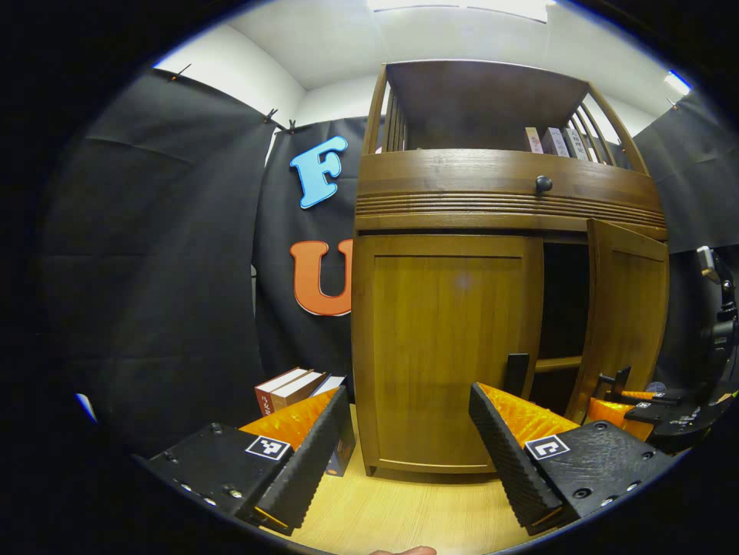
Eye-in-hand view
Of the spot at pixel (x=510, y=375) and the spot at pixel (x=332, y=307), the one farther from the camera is the spot at pixel (x=332, y=307).
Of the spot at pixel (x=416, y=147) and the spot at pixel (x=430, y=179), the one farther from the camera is the spot at pixel (x=416, y=147).
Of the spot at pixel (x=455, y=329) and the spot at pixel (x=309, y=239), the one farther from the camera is the spot at pixel (x=309, y=239).
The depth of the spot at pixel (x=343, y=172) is 36.5 inches.
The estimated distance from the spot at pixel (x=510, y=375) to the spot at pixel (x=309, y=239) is 33.6 inches.
